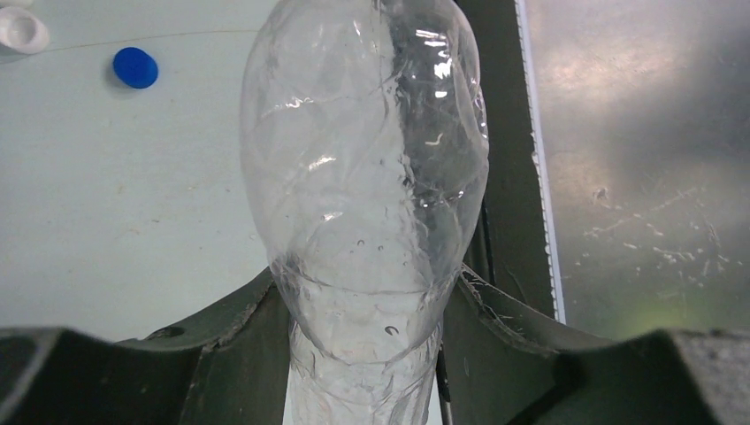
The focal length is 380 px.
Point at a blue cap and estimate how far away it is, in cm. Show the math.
Position in the image: (136, 70)
Edges: (124, 81), (146, 54)
Span in pixels = sqrt((146 - 124)**2 + (81 - 54)**2) = 35 px
Physical span ~ 2.8 cm
Depth = focal length * physical span / span in pixels = 380 * 2.8 / 35 = 30.4 cm
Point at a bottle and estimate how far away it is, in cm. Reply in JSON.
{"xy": [373, 274], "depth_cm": 8.8}
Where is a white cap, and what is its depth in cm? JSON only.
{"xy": [24, 34], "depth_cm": 29.4}
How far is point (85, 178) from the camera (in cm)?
30.5
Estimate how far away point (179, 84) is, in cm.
31.7
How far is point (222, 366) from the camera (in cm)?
6.6
